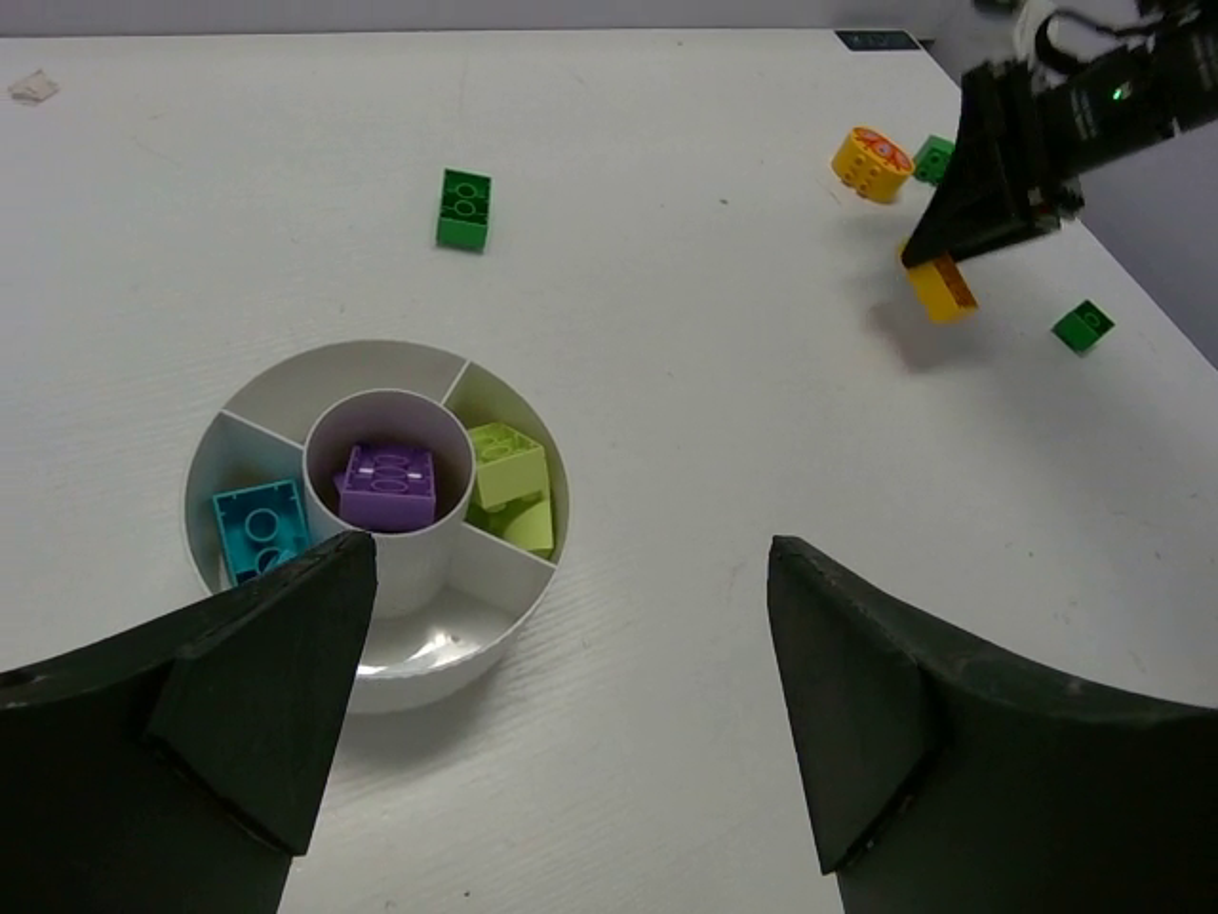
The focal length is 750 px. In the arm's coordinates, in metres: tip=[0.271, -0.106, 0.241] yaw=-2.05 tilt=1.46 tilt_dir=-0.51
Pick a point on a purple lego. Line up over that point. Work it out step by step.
Purple lego: pixel (387, 486)
Where the gripper would land: (446, 766)
Gap right in the picture ≈ -0.042 m
Gap up in the picture ≈ 0.072 m
Picture right, in the arm's axes = (cos(yaw), sin(yaw)) = (cos(-2.05), sin(-2.05)) = (-0.461, -0.887)
Picture up, in the arm's axes = (-sin(yaw), cos(yaw)) = (0.887, -0.461)
Move = gap right * picture right + gap up * picture up = -0.042 * (-0.461, -0.887) + 0.072 * (0.887, -0.461) = (0.083, 0.004) m
Target = tip + move = (0.271, -0.106) + (0.083, 0.004) = (0.354, -0.102) m
Length of the move = sqrt(0.083^2 + 0.004^2) = 0.083 m
Already lined up (within 0.02 m)? 0.083 >= 0.02, so no
